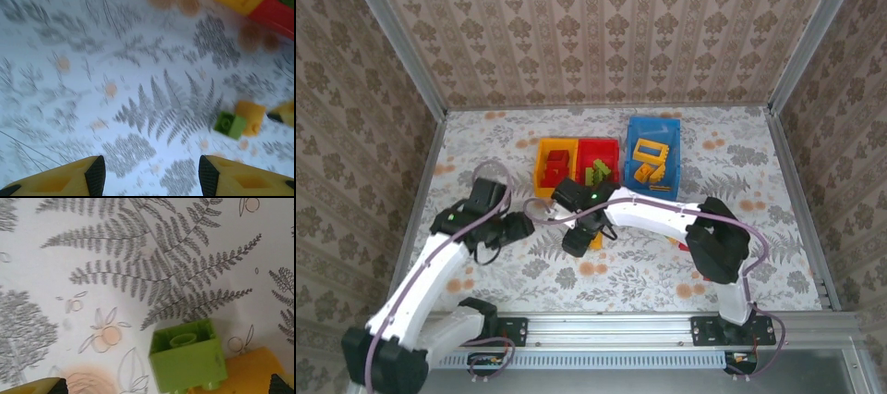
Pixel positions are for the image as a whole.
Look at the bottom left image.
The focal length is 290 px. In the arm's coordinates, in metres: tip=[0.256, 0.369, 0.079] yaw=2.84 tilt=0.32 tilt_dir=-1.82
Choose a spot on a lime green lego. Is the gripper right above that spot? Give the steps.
Lime green lego: at (187, 358)
Going straight down, the gripper lands at: (168, 353)
Gap right in the image: about 0.007 m
Gap up in the image: about -0.002 m
Image right, in the arm's axes = (cos(yaw), sin(yaw)) = (cos(2.84), sin(2.84)) = (-0.955, 0.297)
Image up, in the arm's axes = (-sin(yaw), cos(yaw)) = (-0.297, -0.955)
Move = gap right * image right + gap up * image up = 0.007 * (-0.955, 0.297) + (-0.002) * (-0.297, -0.955) = (-0.006, 0.004) m
New position = tip + move = (0.256, 0.369) + (-0.006, 0.004) = (0.250, 0.373) m
Length of the move = sqrt((-0.006)^2 + 0.004^2) = 0.007 m
Lined up (within 0.02 m)? 0.007 < 0.02, so yes
